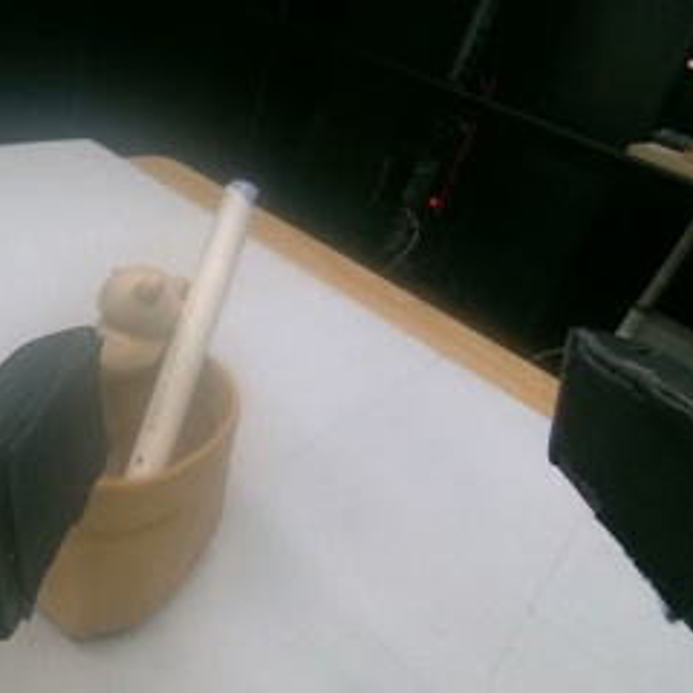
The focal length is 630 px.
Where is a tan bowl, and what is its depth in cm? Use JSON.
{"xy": [137, 541], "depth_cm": 17.8}
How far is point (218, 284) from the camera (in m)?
0.203
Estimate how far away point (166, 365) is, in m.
0.202
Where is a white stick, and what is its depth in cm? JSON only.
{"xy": [226, 238], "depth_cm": 20.4}
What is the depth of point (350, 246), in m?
1.675
